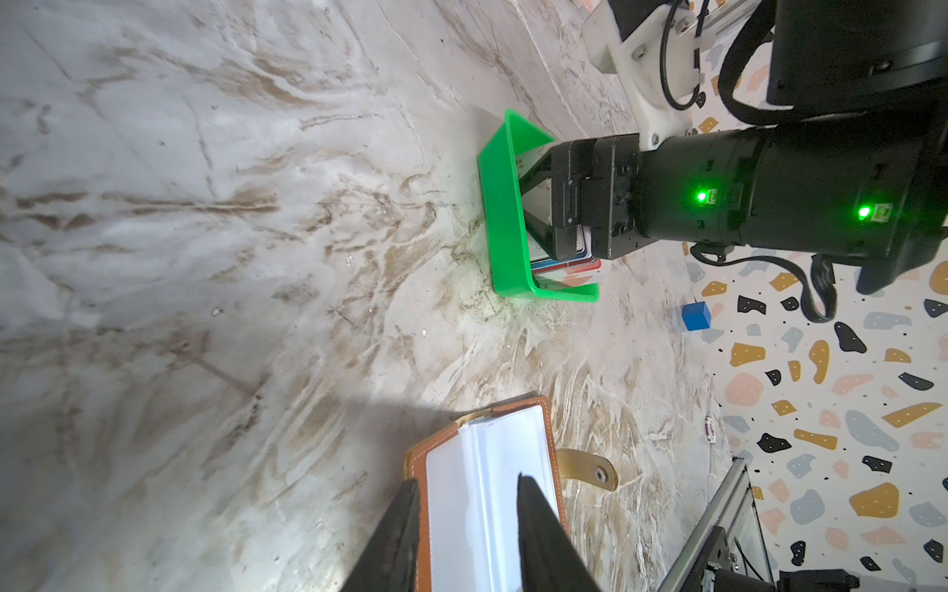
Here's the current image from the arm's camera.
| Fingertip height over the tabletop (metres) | 0.092 |
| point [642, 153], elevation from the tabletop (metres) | 0.110 |
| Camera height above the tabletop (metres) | 0.172 |
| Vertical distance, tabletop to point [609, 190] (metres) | 0.096 |
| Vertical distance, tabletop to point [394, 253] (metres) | 0.000 |
